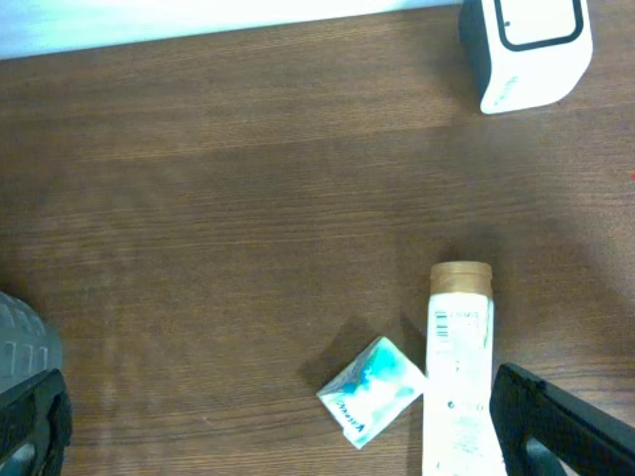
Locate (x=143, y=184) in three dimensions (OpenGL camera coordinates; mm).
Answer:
(-177, 54, -423)

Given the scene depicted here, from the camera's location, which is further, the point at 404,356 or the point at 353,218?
the point at 353,218

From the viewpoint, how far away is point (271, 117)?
446 millimetres

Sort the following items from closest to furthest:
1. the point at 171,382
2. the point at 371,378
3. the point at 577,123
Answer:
the point at 371,378, the point at 171,382, the point at 577,123

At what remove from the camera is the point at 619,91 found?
45.8 centimetres

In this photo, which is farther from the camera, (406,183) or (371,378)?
(406,183)

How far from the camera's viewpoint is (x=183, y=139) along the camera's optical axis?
43.8cm

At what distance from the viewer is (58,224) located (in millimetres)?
410

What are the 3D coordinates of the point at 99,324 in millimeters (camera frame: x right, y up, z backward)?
(-202, -80, -382)

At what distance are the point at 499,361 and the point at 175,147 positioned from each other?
1.204 feet

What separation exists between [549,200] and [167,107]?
0.395 meters

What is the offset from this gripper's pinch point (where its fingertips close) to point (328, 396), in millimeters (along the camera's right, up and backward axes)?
(17, -92, -249)

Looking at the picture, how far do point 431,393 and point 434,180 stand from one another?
197 mm

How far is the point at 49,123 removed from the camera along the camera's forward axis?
1.453ft

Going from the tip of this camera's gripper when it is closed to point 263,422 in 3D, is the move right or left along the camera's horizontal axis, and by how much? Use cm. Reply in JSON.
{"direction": "left", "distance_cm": 3.7}

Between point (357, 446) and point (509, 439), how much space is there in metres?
0.273

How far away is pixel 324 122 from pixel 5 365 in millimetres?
346

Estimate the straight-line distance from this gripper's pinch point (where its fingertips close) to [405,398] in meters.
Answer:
0.275

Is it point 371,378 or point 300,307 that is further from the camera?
point 300,307

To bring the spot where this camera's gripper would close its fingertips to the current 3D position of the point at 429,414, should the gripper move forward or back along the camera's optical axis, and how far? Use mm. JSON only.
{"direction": "forward", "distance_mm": 252}

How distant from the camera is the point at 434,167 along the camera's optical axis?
432mm

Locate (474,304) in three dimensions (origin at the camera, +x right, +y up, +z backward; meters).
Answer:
(0.123, -0.053, -0.350)

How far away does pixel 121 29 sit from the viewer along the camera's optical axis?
459mm

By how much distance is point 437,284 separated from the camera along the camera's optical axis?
0.370 m

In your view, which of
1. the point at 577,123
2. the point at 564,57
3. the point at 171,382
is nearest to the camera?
the point at 171,382

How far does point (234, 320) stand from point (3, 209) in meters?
0.270

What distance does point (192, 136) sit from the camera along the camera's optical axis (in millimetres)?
439
